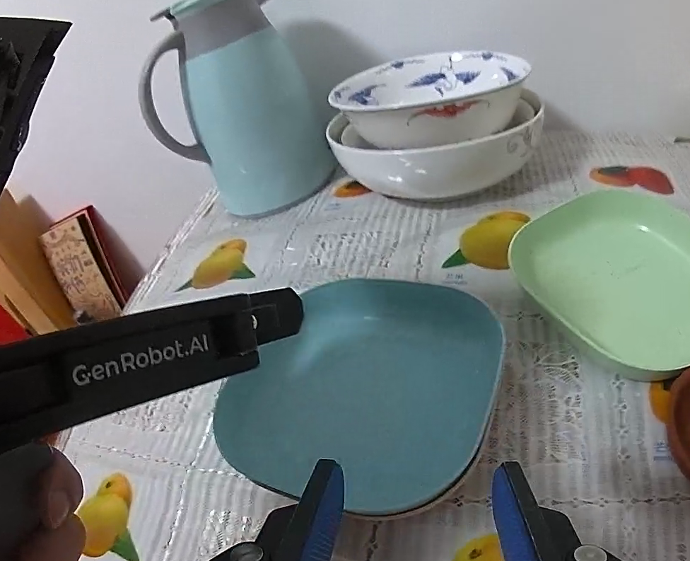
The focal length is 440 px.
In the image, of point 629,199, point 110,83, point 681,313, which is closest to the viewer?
point 681,313

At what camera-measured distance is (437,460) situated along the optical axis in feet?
0.610

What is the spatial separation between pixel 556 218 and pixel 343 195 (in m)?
0.212

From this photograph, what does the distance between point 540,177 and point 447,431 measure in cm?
27.0

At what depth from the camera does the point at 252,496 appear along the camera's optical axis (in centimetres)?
21.3

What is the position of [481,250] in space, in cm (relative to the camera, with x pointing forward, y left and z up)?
(29.6, -9.5, 2.3)

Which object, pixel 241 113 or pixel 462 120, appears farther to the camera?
pixel 241 113

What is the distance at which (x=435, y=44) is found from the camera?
42.3 cm

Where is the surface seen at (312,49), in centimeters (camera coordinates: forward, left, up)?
(45.5, 4.7, 26.9)

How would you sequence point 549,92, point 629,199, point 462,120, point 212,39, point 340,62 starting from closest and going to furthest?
point 629,199 → point 462,120 → point 212,39 → point 549,92 → point 340,62

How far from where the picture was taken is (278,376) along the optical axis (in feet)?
0.813

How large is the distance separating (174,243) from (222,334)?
40.0 cm

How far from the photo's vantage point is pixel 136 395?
0.270ft

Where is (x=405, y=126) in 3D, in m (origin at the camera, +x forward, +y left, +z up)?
(0.318, -0.042, 0.119)

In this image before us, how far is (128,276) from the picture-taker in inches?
30.04

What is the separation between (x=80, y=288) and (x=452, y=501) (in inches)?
30.76

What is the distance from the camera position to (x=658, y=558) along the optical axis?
0.123 m

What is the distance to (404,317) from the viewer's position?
256 mm

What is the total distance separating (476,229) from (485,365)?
13.0 cm

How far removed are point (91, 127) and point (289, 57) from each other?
1.260 feet

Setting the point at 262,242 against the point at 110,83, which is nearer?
the point at 262,242

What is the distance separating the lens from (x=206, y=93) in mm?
367

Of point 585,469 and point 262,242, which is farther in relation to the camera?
point 262,242
